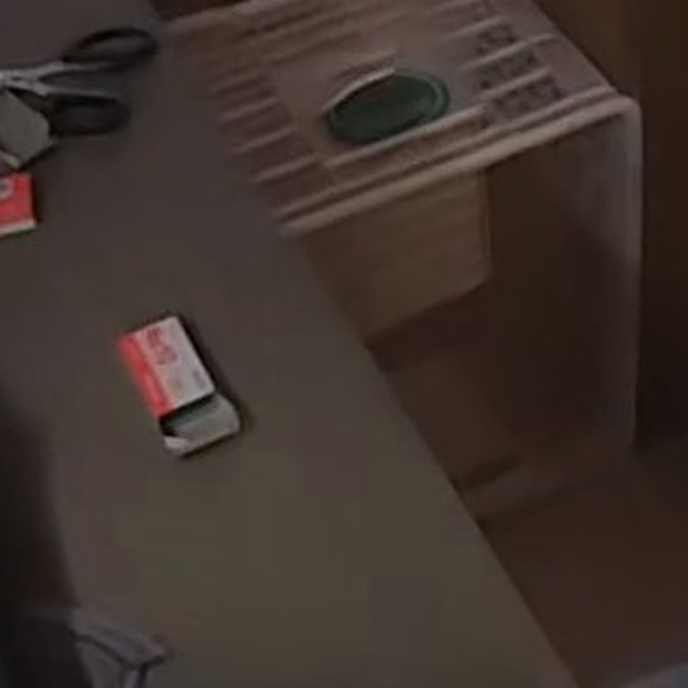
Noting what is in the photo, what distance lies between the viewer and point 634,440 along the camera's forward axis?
4.805 feet

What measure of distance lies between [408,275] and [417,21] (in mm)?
377

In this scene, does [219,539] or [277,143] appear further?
[277,143]

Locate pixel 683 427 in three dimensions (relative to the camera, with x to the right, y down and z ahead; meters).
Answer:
(0.341, 0.084, 1.428)

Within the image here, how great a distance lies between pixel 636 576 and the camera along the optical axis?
1464 millimetres

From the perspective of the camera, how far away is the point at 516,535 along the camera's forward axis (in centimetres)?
145.9

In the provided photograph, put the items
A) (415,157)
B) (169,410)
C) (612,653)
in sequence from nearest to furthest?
(169,410), (415,157), (612,653)

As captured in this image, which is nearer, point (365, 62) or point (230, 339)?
point (230, 339)

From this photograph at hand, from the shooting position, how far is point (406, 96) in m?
1.170

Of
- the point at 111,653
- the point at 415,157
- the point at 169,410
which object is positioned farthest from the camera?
the point at 415,157

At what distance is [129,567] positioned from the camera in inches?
23.95

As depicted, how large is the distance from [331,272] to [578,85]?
0.428m

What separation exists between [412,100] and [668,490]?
53.7cm

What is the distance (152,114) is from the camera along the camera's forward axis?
2.640ft

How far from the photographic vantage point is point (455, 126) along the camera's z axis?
1115mm

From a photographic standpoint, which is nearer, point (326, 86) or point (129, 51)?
point (129, 51)

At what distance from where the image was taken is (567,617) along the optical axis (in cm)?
145.5

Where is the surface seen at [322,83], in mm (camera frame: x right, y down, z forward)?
(-18, -215, 1172)

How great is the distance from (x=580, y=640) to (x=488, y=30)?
2.054 ft

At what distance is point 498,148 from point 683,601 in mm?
592

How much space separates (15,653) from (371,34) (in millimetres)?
740

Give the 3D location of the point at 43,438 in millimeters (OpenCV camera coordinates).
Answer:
(-128, 40, 635)

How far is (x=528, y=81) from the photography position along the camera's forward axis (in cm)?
114.4
